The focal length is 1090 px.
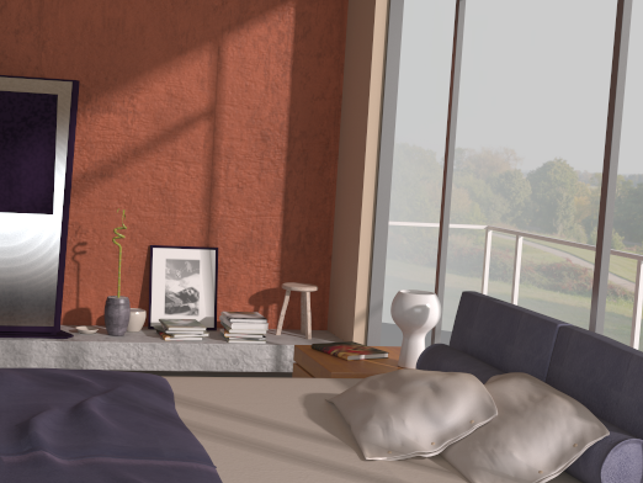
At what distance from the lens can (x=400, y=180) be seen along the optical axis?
2473 centimetres

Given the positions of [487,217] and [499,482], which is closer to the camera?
[499,482]

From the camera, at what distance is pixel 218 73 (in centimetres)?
722

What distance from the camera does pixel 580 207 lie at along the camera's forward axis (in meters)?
23.2

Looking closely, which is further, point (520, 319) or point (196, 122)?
point (196, 122)

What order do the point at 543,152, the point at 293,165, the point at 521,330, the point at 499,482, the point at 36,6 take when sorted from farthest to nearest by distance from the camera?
1. the point at 543,152
2. the point at 293,165
3. the point at 36,6
4. the point at 521,330
5. the point at 499,482

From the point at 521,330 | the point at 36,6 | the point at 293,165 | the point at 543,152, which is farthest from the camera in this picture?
the point at 543,152

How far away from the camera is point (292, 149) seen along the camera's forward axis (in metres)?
7.41

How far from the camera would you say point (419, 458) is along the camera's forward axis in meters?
3.46

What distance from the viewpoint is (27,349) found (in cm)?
648

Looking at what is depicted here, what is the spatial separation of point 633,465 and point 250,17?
189 inches

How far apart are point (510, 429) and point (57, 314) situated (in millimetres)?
3916

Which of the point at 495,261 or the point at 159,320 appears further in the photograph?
the point at 495,261

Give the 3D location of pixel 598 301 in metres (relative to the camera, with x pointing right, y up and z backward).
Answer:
(1.10, -0.24, -4.43)

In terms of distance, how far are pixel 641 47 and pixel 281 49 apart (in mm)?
16864

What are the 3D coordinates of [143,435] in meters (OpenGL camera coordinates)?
(-0.56, -0.61, -3.40)

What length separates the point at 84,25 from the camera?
6.95 metres

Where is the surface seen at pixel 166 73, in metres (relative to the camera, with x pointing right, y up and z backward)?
(-1.02, 1.10, -7.12)

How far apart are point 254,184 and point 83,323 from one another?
1.47m

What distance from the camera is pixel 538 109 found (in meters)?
23.4

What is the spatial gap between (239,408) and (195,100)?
3636mm

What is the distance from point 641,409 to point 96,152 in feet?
15.0

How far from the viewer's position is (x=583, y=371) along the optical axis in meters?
3.67
